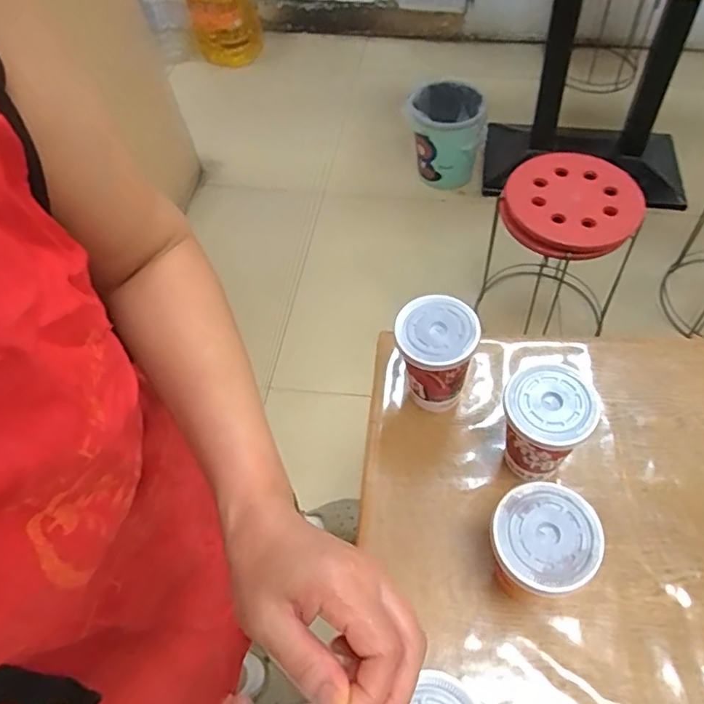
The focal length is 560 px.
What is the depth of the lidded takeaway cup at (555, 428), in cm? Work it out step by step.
Edges: (545, 363), (545, 478)
True size ≈ 11.6 cm
Size in the image = 478 - 363 = 115 px
Distance from the camera = focal length * true size / size in the image = 560 * 11.6 / 115 = 56.5 cm
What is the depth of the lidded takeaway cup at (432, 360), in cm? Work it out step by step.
Edges: (437, 294), (437, 411)
True size ≈ 12.8 cm
Size in the image = 411 - 294 = 117 px
Distance from the camera = focal length * true size / size in the image = 560 * 12.8 / 117 = 61.3 cm
